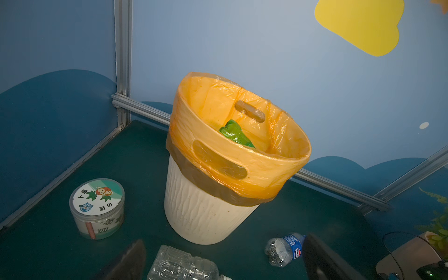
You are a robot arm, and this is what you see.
- If you slide a sheet of paper up over the printed photo from its bottom edge, which of the blue-capped bottle at (283, 248) or the green bottle at (232, 131) gets hidden first?
- The blue-capped bottle
- Reading the photo row by row from the top, which of the blue-capped bottle at (283, 248) or the green bottle at (232, 131) would you reach first?
- The green bottle
